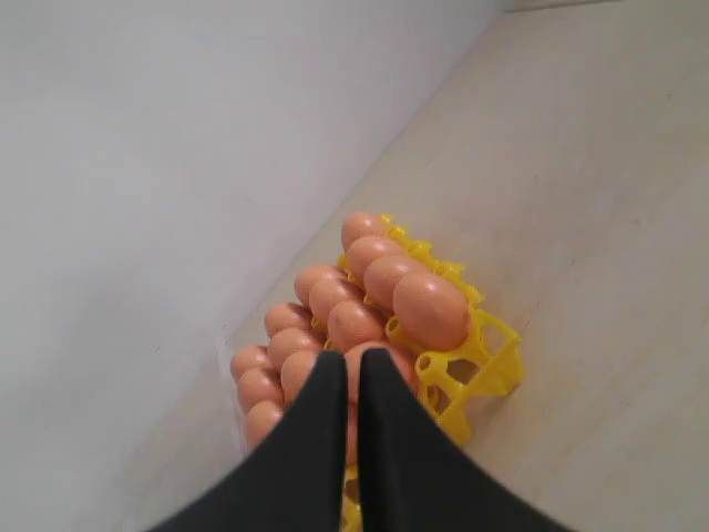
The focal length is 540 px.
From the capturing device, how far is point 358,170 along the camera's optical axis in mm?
690

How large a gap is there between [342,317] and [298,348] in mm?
58

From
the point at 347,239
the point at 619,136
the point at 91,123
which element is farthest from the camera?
the point at 91,123

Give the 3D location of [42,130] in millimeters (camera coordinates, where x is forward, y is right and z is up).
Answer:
(564, -318, 115)

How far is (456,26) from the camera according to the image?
0.669m

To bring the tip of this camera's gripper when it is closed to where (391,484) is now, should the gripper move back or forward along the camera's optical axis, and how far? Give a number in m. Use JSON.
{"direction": "back", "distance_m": 0.051}

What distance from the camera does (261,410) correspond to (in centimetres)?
39.1

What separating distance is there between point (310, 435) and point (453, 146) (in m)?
0.509

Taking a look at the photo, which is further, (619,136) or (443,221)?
(443,221)

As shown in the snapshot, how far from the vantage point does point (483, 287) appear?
1.286 ft

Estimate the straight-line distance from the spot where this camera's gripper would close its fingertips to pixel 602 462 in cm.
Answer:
18.8

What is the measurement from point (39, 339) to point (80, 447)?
0.162 m

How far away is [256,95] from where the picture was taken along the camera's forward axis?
0.621 metres

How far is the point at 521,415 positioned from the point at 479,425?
0.092ft

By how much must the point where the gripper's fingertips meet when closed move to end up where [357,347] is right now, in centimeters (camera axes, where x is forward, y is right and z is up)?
(22.0, 0.3, -3.4)

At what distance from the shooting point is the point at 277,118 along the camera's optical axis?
63.7cm

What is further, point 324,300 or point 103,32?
point 103,32

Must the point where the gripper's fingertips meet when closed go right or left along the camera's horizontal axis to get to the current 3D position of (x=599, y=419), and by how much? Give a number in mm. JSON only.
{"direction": "right", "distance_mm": 119}

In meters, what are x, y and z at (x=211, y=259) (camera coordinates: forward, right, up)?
(0.670, -0.174, -0.022)

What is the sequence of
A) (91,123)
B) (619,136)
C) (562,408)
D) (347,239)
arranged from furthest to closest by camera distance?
(91,123), (347,239), (619,136), (562,408)

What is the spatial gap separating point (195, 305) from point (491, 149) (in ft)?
1.331

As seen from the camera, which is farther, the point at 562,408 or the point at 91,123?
the point at 91,123

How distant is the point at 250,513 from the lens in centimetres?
6.2

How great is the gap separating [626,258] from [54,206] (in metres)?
0.556

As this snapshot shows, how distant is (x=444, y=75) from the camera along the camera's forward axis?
68.3cm

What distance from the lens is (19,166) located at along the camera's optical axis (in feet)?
1.869

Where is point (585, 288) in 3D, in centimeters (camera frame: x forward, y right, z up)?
(32.2, 13.6, -2.7)
